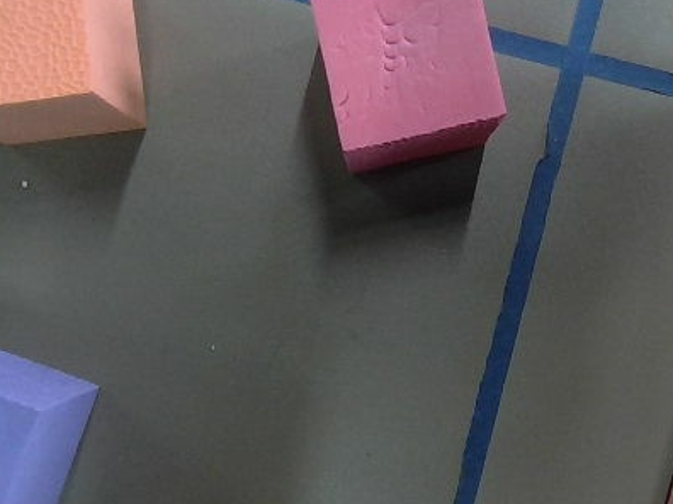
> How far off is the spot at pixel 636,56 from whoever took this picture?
The spot at pixel 636,56 sits about 33.1 cm away.
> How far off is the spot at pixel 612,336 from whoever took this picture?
The spot at pixel 612,336 sits about 32.7 cm away.
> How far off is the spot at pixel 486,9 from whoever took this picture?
The spot at pixel 486,9 sits about 33.6 cm away.
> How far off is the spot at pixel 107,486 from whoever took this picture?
The spot at pixel 107,486 sits about 34.0 cm away.
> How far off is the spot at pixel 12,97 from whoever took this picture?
The spot at pixel 12,97 sits about 28.6 cm away.
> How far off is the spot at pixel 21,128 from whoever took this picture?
The spot at pixel 21,128 sits about 31.9 cm away.
